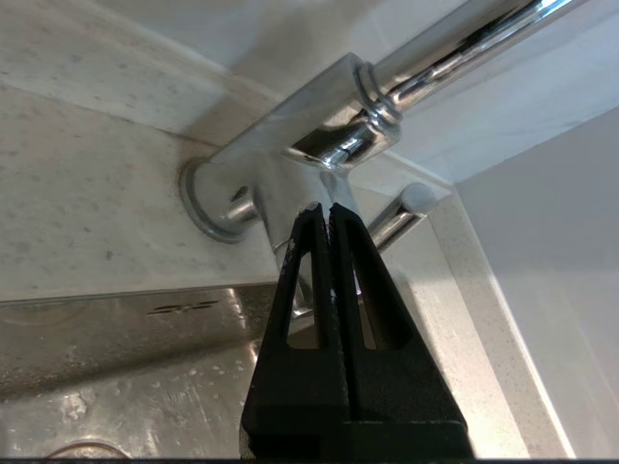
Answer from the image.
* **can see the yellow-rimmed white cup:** False
* **the spot at pixel (137, 138) z-depth:** 0.212 m
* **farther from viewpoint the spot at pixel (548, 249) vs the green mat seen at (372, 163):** Not visible
* **faucet position in the image:** (329, 122)
